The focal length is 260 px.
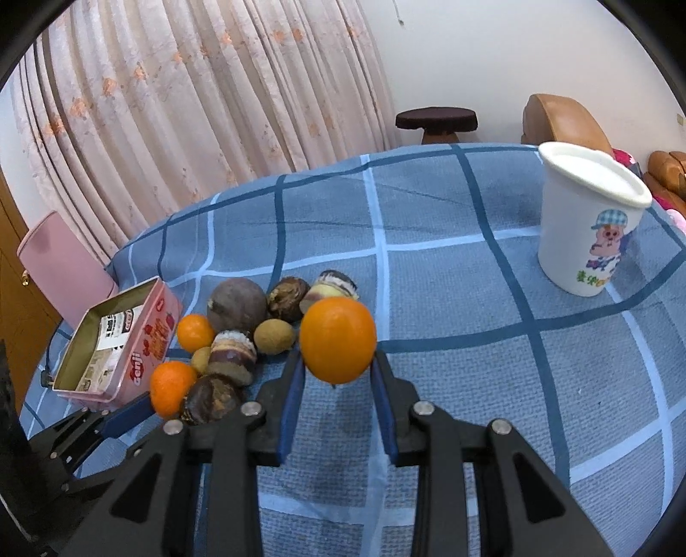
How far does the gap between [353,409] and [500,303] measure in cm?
12.5

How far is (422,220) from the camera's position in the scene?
0.236m

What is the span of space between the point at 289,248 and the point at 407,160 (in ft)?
0.519

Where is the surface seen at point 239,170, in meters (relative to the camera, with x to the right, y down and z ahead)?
(-0.487, -0.624, 1.162)

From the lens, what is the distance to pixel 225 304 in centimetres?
18.3

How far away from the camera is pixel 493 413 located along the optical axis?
0.373ft

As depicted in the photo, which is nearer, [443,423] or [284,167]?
[443,423]

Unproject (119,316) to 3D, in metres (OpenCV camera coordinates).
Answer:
(-0.323, 0.034, 0.294)

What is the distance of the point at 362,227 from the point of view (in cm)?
25.6

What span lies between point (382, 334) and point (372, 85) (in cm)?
228.8

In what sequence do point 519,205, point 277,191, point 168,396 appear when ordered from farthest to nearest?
1. point 277,191
2. point 519,205
3. point 168,396

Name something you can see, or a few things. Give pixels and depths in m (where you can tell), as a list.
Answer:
- white cup (588, 226)
- dark stool (435, 117): 1.403 m
- blue checked cloth (450, 266): 0.200 m

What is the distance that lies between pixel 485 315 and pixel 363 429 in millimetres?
110

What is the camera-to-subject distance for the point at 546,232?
152 millimetres

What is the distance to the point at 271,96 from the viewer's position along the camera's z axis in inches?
42.43

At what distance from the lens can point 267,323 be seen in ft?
0.596

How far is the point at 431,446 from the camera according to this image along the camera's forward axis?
6.0 cm

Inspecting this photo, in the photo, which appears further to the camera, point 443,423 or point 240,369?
point 240,369
